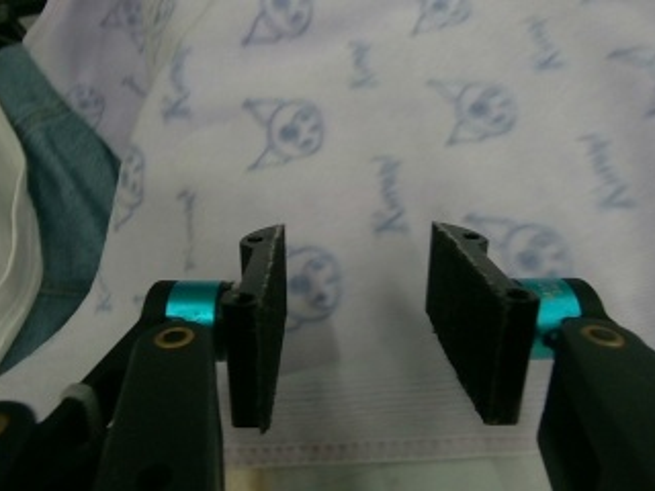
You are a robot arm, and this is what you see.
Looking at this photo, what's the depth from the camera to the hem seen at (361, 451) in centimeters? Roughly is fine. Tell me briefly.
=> About 13 cm.
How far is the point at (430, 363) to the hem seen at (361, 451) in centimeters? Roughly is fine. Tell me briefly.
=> Roughly 4 cm.
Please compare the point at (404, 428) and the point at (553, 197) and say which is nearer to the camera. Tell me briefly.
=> I'd say the point at (404, 428).
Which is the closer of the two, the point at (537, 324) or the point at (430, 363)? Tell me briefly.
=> The point at (537, 324) is closest.
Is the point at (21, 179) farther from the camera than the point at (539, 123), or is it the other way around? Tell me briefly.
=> the point at (21, 179)
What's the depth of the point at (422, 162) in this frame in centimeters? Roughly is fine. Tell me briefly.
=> Maybe 18 cm.
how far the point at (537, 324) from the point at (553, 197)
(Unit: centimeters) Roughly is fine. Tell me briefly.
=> Straight line: 11 cm.
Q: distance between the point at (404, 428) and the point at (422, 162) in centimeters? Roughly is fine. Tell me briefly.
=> Roughly 10 cm.
